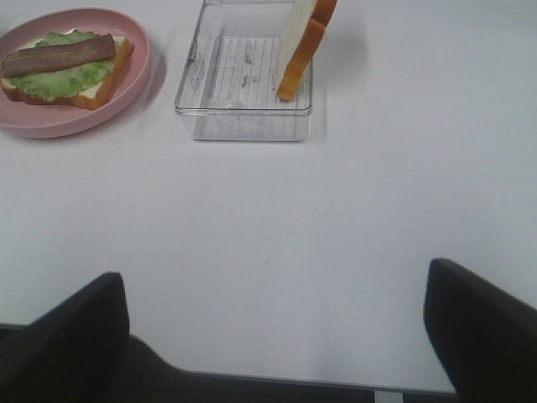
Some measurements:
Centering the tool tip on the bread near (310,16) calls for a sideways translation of 4 cm right.
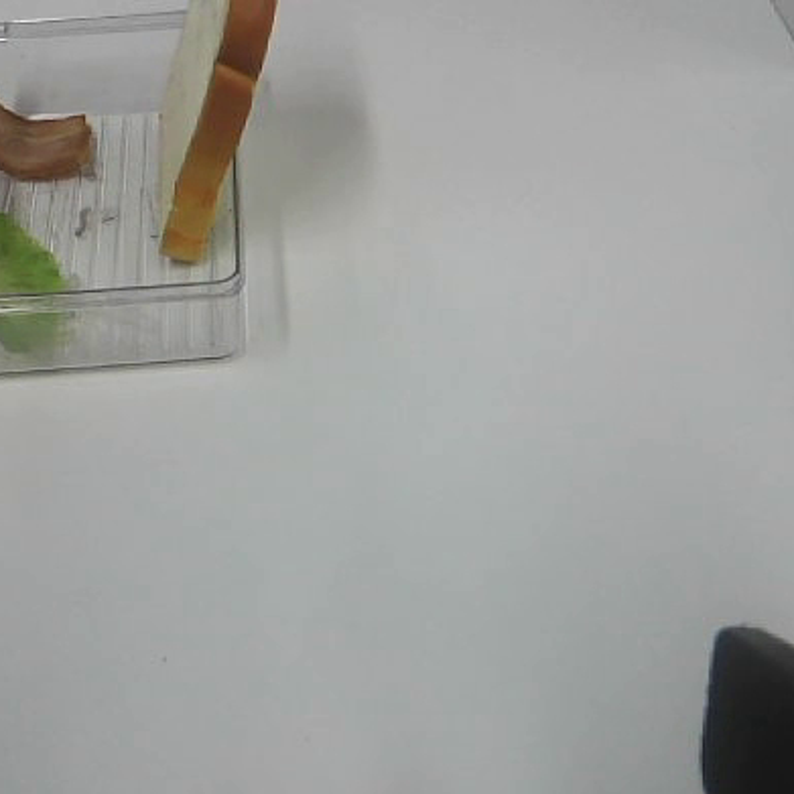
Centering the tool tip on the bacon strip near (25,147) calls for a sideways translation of 13 cm left.
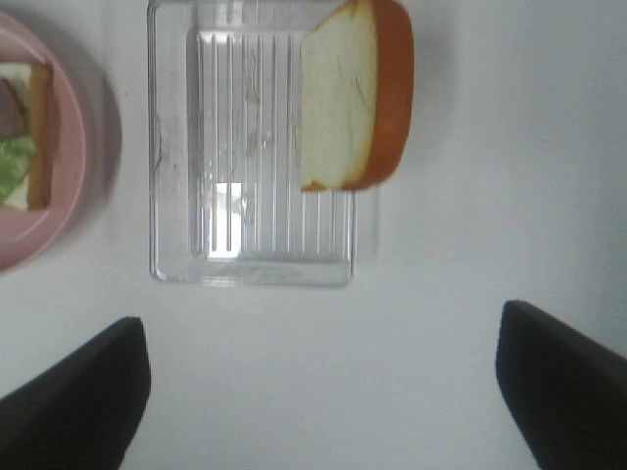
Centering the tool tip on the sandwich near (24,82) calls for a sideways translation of 20 cm left.
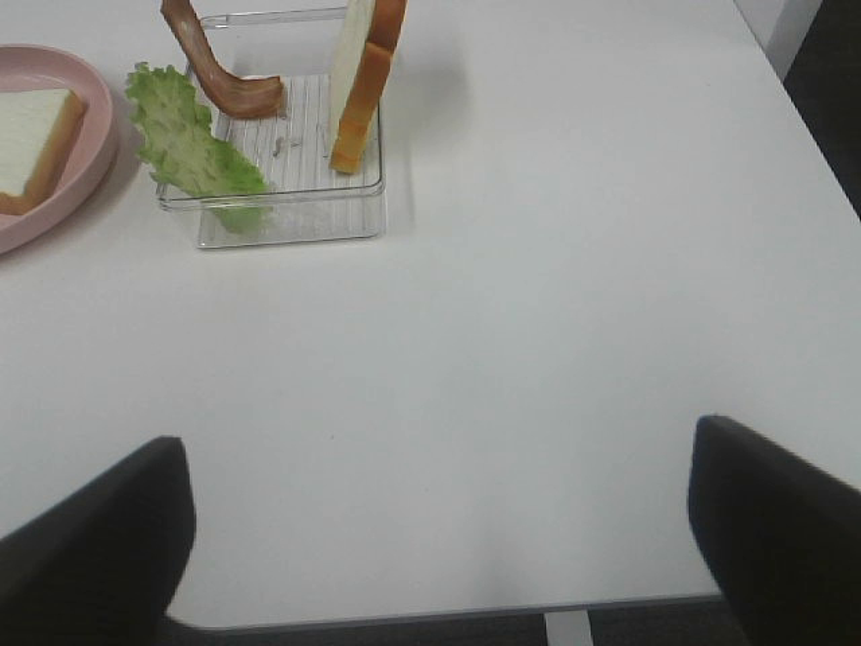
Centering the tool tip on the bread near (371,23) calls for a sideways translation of 3 cm left.
